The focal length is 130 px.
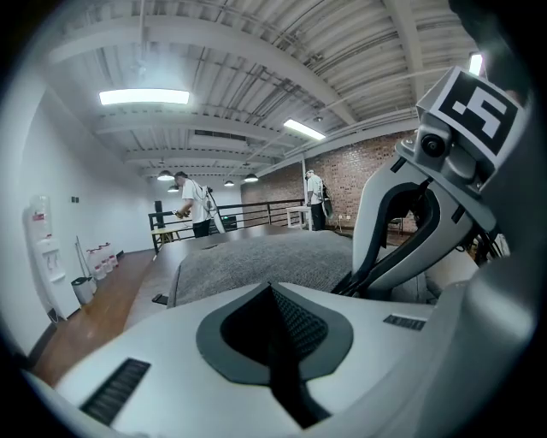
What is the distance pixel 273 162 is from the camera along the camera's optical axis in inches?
217.26

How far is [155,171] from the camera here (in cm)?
416.9

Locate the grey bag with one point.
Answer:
(256, 257)

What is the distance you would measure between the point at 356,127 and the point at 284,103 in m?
1.963

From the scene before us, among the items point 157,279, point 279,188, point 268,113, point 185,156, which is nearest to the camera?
point 157,279

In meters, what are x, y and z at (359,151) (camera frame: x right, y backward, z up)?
(2.514, -2.957, 1.791)

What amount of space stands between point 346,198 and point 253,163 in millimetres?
4084

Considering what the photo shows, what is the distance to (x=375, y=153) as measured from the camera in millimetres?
2622

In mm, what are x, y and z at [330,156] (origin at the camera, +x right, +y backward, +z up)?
(1945, -3688, 1913)

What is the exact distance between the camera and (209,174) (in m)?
5.387

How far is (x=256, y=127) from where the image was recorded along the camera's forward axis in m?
3.123

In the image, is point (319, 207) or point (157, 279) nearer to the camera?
point (157, 279)

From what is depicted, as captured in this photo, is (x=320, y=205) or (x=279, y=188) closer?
(x=320, y=205)

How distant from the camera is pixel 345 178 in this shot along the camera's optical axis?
3.426 metres

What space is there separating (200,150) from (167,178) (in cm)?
154.8

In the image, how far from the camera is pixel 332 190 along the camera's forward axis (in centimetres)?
384.3

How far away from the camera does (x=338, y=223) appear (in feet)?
12.540

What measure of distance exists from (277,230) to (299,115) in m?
3.283
